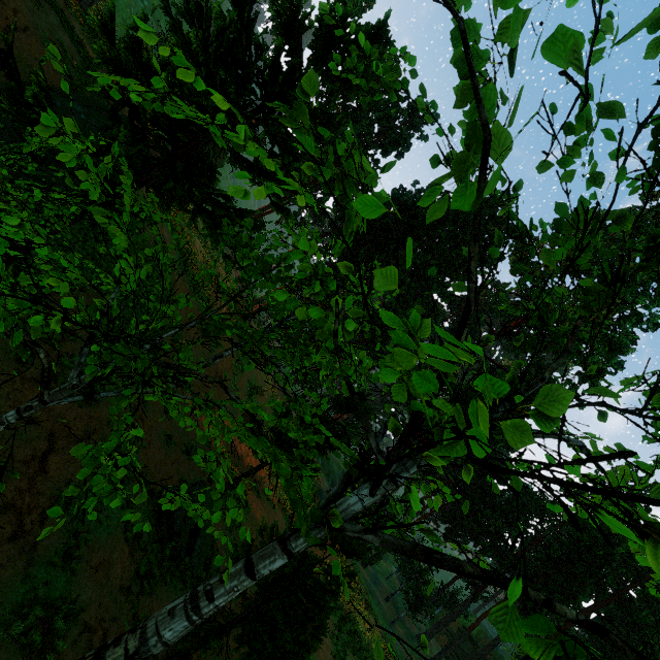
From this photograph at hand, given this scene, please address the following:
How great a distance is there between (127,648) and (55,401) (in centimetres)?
346

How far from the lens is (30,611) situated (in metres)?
6.16

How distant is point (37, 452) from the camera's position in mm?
8008

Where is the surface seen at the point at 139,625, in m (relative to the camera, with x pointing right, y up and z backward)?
(-2.57, -3.98, -4.45)

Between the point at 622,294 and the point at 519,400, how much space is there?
3983 centimetres

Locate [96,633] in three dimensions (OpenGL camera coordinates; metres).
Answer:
(-5.13, -6.67, -7.24)

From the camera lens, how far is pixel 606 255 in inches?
209

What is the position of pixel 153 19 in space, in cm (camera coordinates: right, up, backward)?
(-1817, 3195, -3391)

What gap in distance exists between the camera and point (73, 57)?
15.4 m

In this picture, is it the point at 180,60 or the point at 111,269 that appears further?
the point at 111,269

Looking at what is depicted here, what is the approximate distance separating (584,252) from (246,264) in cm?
462

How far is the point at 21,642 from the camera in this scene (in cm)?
562

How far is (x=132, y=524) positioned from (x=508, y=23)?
1325cm

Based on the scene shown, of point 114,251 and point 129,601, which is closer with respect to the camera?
point 114,251

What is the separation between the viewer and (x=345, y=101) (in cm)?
3009

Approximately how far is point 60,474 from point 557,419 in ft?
34.3

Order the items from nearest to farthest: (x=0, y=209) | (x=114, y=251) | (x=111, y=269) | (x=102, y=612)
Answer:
(x=114, y=251), (x=0, y=209), (x=102, y=612), (x=111, y=269)

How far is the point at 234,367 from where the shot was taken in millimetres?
26297

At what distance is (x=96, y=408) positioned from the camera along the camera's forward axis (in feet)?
34.2

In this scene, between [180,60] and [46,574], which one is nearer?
[180,60]

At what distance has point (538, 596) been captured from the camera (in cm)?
364

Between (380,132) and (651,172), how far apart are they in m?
41.6

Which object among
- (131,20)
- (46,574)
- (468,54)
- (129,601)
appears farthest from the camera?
(131,20)
